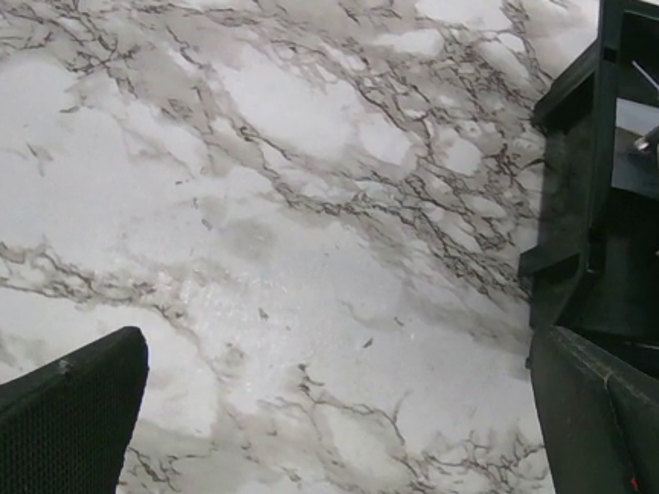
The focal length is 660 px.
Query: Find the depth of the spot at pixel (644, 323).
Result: about 13.9 in
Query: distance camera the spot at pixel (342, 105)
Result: about 14.4 in
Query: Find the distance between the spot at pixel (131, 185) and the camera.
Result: about 13.5 in
